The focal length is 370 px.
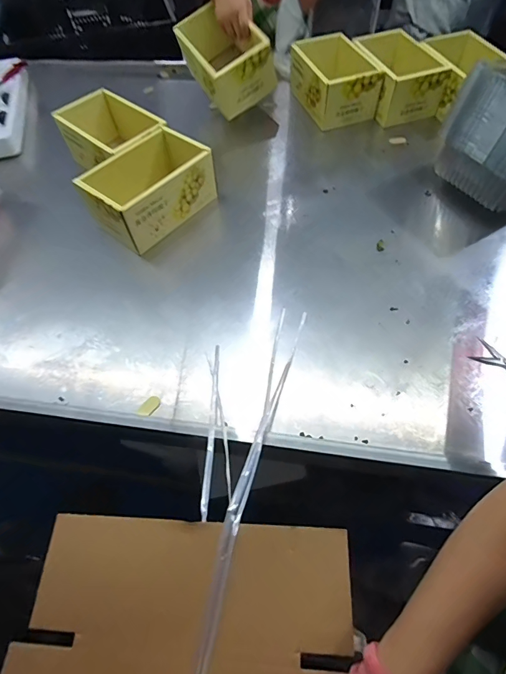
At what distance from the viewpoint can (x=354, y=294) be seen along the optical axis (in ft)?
2.153

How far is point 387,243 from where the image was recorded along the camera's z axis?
0.712 metres

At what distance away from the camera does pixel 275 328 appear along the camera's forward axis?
0.615m

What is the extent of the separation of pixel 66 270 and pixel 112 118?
1.370ft

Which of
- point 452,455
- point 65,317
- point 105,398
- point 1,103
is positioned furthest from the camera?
point 1,103

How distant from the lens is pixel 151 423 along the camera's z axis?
51.2 cm

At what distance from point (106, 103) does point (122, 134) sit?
75 millimetres

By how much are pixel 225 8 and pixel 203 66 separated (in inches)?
5.66

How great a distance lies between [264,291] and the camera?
2.176 ft

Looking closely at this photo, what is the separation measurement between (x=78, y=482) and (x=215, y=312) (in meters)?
0.788

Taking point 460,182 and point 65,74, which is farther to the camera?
point 65,74

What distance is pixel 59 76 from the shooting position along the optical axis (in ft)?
3.768

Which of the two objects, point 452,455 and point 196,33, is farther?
point 196,33

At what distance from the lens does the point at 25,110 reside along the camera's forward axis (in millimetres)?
1020

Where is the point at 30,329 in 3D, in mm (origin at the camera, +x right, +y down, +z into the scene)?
(-386, -12, 638)

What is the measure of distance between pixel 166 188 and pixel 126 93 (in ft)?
2.366

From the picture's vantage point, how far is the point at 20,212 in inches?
33.92

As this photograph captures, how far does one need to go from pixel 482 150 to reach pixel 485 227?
14.2cm

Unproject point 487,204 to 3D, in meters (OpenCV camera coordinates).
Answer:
(0.459, -0.260, 0.719)

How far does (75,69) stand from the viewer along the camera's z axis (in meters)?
1.150

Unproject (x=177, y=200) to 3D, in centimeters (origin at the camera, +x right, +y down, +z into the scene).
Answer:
(-14.6, -26.7, 71.7)

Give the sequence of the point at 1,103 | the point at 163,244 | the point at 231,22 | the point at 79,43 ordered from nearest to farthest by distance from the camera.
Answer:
1. the point at 163,244
2. the point at 231,22
3. the point at 1,103
4. the point at 79,43

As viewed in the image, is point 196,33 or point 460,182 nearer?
point 460,182
